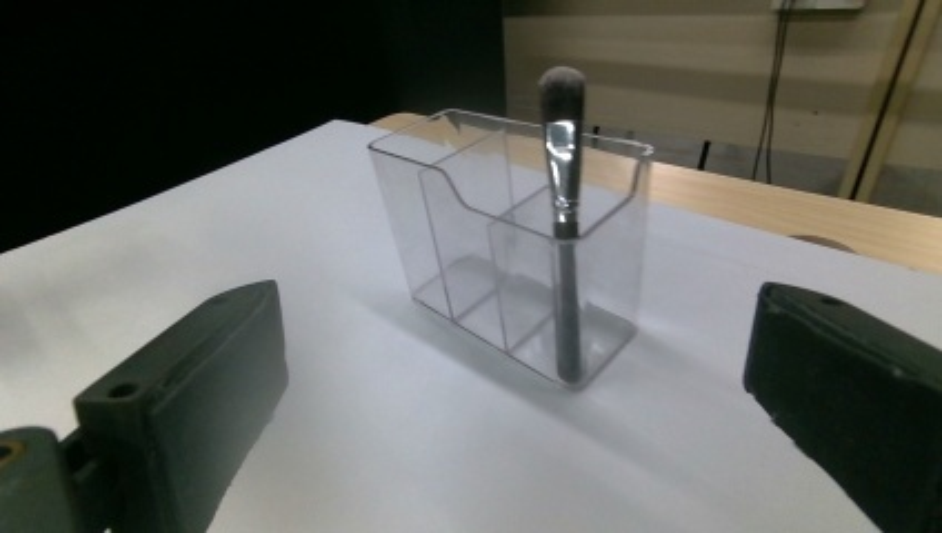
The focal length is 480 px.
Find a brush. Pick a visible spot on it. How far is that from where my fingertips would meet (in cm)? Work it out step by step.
Where the fingertips would meet: at (508, 293), depth: about 11.2 cm
Brush: at (563, 81), depth: about 21.3 cm
Forward = object depth - fingertip depth = 21.3 - 11.2 = 10.1 cm
Right of the fingertips: about 3.2 cm
Down from the fingertips: about -8.8 cm
Distance = sqrt(forward^2 + right^2 + down^2) = sqrt(10.1^2 + 3.2^2 + (-8.8)^2) = 13.8 cm
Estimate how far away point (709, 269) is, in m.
0.280
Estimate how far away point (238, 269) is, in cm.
36.1
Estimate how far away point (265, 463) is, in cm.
21.9
